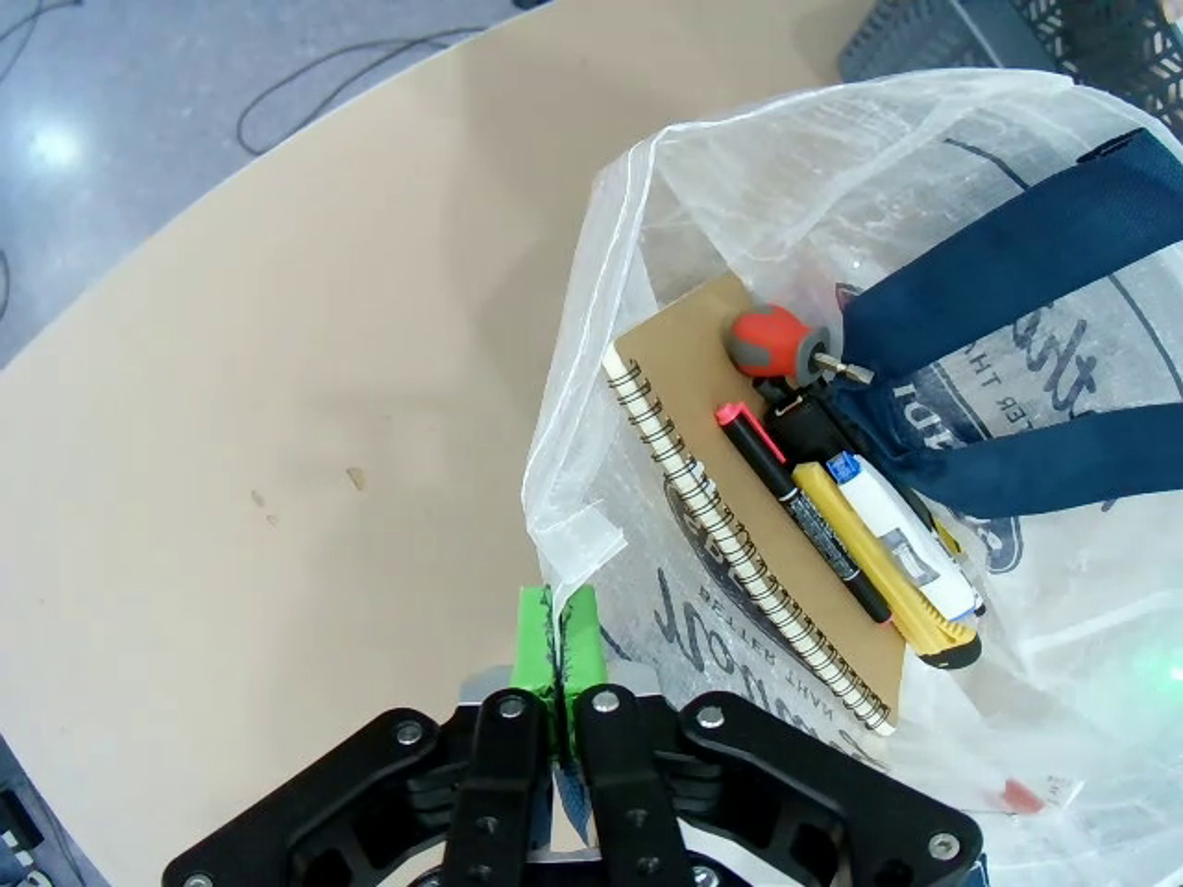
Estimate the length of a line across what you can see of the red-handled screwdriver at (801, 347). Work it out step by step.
Real span ≈ 2.5 cm
Edge pixels: (793, 384), (806, 326)
Apparent span = √((806 - 793)² + (384 - 326)²) = 59 px
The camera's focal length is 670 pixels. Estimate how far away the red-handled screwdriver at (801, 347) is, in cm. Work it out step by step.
Distance = focal length · real span / apparent span = 670 · 2.5 / 59 = 28.4 cm
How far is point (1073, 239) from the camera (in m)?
0.15
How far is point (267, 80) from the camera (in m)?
1.16
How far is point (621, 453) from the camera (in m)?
0.23
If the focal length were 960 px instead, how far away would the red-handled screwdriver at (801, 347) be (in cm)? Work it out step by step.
Distance = focal length · real span / apparent span = 960 · 2.5 / 59 = 40.7 cm
